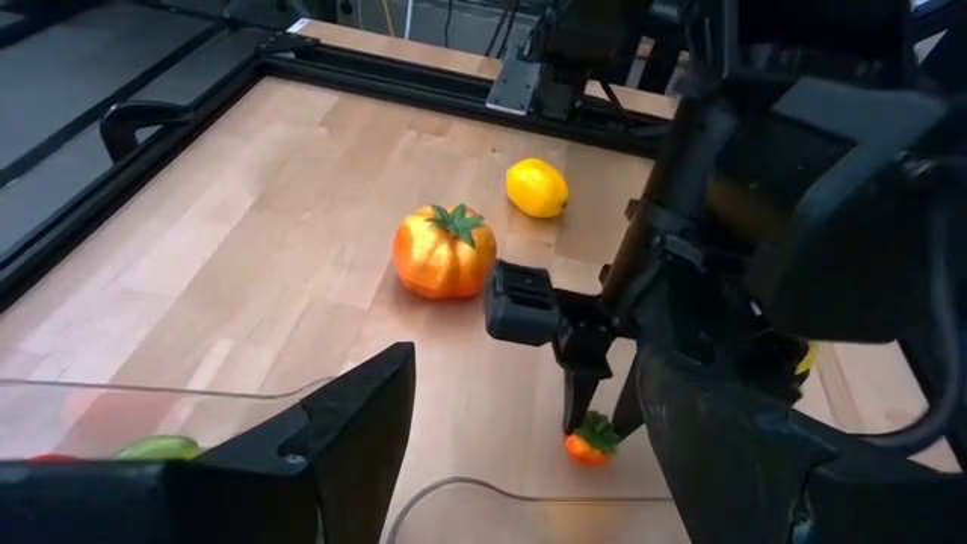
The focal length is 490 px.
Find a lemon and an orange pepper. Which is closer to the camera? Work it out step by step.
Lemon: pixel (538, 188), depth ≈ 45.5 cm
Orange pepper: pixel (440, 251), depth ≈ 36.2 cm
Compare the depths: 36.2 < 45.5
Closer: orange pepper
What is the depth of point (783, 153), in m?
0.160
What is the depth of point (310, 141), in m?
0.515
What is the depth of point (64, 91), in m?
1.977
